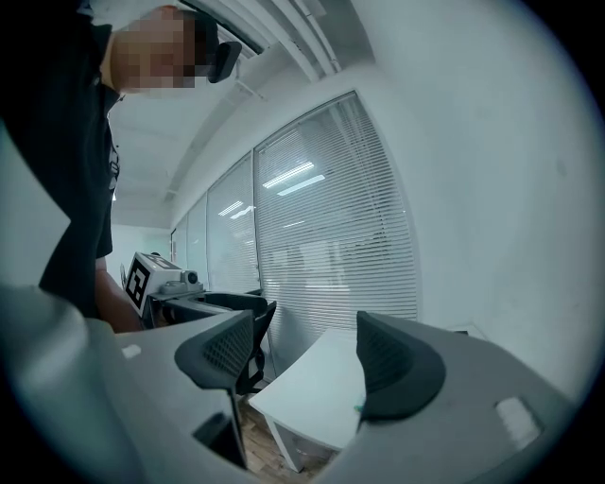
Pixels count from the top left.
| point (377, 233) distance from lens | 754 millimeters |
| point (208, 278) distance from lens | 1813 millimeters |
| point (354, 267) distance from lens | 812 millimeters |
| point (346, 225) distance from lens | 848 millimeters |
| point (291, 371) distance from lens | 476 millimeters |
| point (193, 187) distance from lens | 2340 millimeters |
